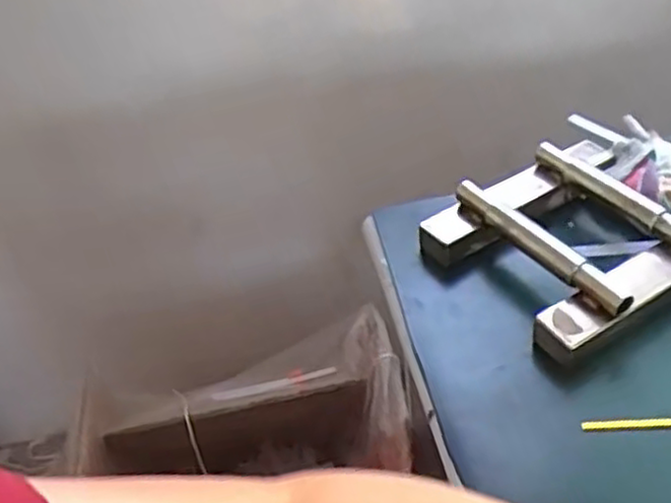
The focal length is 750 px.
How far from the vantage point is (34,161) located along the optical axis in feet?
4.24

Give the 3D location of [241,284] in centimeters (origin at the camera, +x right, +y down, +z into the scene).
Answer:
(-16.2, 5.7, 129.9)

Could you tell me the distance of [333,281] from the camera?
123.4 cm

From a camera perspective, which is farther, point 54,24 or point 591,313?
point 54,24

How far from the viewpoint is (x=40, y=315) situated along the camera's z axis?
4.619ft

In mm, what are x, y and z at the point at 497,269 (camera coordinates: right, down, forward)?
(135, 15, 616)

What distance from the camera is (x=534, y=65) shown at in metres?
1.09

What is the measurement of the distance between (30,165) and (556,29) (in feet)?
2.90

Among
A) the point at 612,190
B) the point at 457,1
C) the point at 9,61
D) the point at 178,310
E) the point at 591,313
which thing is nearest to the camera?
the point at 591,313

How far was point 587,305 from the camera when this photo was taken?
0.53 metres

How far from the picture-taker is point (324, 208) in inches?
46.07

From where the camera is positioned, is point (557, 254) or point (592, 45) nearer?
point (557, 254)

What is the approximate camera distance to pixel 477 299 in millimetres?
579

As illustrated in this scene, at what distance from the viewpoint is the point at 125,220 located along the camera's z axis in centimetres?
131.2

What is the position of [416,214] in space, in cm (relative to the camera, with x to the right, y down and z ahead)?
(7.0, -3.2, 64.2)

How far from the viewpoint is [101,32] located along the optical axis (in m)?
1.05

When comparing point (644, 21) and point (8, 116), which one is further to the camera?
point (8, 116)

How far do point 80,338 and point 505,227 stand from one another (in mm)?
1033

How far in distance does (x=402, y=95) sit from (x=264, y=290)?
433mm

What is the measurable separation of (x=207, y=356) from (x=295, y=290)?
223 mm

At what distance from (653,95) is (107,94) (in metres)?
0.85

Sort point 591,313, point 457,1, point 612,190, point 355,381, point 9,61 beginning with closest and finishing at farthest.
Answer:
1. point 591,313
2. point 612,190
3. point 355,381
4. point 457,1
5. point 9,61

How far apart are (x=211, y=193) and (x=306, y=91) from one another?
1.008 ft
